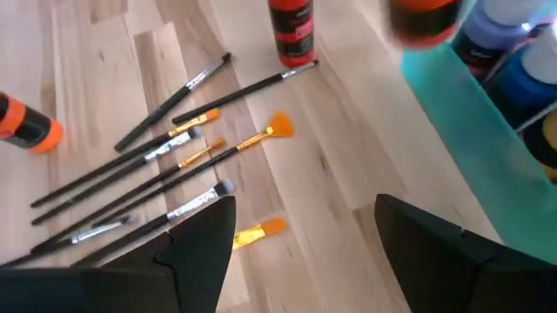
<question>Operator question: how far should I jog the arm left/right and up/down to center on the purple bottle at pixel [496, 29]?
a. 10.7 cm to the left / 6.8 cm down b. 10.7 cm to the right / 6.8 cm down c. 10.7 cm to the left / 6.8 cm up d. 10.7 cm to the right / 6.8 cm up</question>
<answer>d.</answer>
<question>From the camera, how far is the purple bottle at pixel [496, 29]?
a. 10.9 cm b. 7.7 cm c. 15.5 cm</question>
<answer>c.</answer>
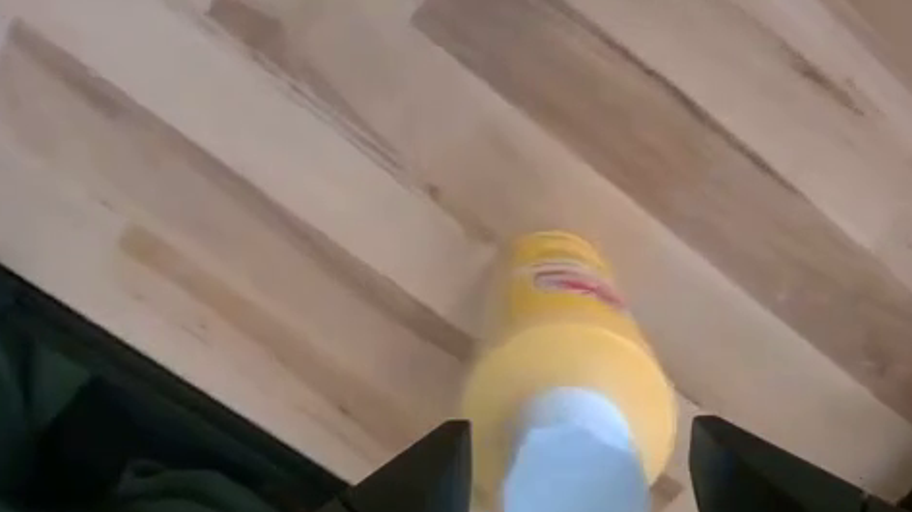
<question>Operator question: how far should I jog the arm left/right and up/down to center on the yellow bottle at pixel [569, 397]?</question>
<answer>0.4 cm to the left / 0.3 cm up</answer>
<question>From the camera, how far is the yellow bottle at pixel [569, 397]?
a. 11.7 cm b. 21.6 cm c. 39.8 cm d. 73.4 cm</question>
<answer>a.</answer>
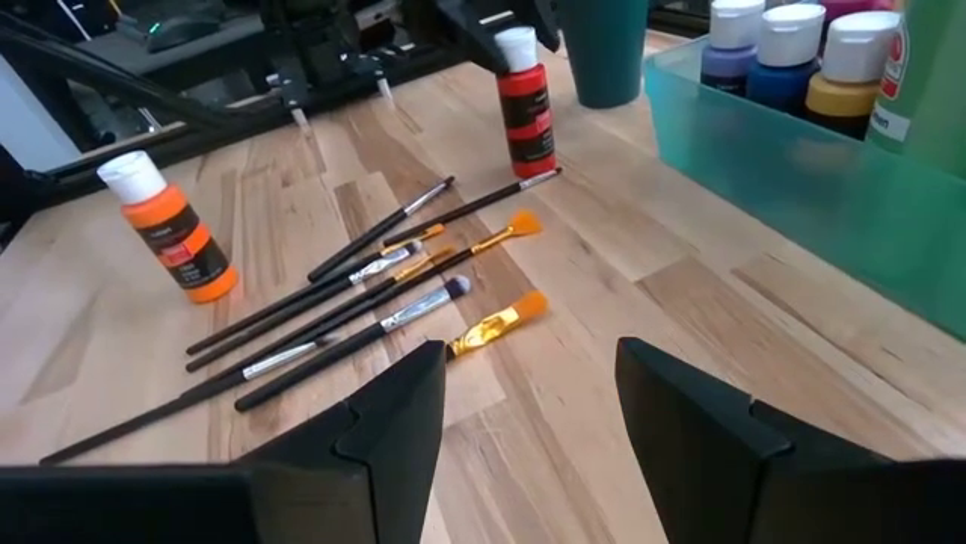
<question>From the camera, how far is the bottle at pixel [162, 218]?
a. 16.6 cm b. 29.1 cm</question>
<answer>b.</answer>
